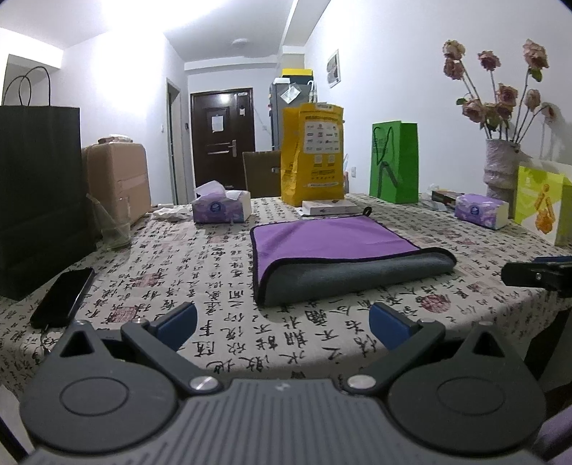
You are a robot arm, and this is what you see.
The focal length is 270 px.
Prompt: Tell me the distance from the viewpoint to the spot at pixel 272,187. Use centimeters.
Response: 150.6 centimeters.

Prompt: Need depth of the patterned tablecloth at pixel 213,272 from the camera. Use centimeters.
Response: 39.0 centimeters.

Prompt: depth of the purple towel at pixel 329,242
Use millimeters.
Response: 484 millimeters.

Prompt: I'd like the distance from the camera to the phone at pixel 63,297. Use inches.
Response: 11.0 inches.

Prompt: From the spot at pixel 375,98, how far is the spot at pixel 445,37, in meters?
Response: 0.836 meters.

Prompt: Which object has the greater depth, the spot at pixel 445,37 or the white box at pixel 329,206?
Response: The spot at pixel 445,37.

